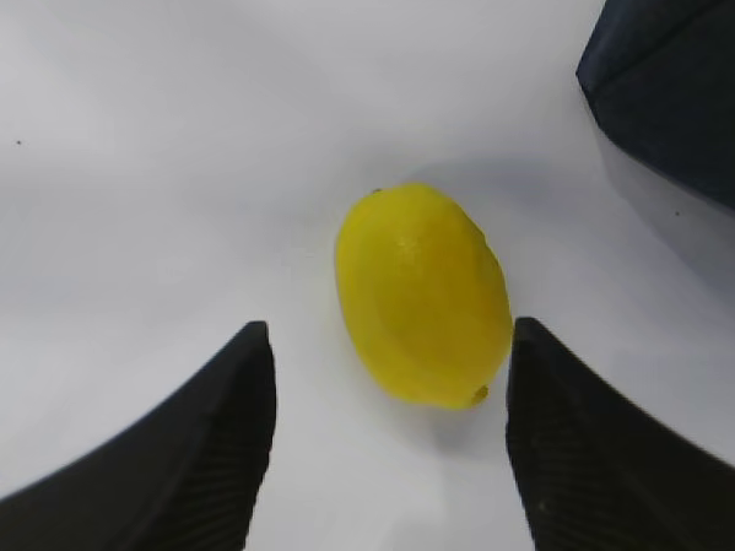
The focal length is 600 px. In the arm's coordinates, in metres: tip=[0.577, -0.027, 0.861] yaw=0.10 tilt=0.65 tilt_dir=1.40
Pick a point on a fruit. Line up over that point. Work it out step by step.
Fruit: pixel (423, 295)
Where the gripper would land: (331, 358)
Gap right in the image ≈ 0.019 m
Gap up in the image ≈ 0.017 m
Image right, in the arm's axes = (cos(yaw), sin(yaw)) = (cos(0.10), sin(0.10)) = (0.995, 0.100)
Image up, in the arm's axes = (-sin(yaw), cos(yaw)) = (-0.100, 0.995)
Move = gap right * image right + gap up * image up = 0.019 * (0.995, 0.100) + 0.017 * (-0.100, 0.995) = (0.017, 0.019) m
Target = tip + move = (0.577, -0.027) + (0.017, 0.019) = (0.594, -0.008) m
Length of the move = sqrt(0.017^2 + 0.019^2) = 0.025 m
Lined up to begin with (within 0.02 m)? 0.025 >= 0.02, so no
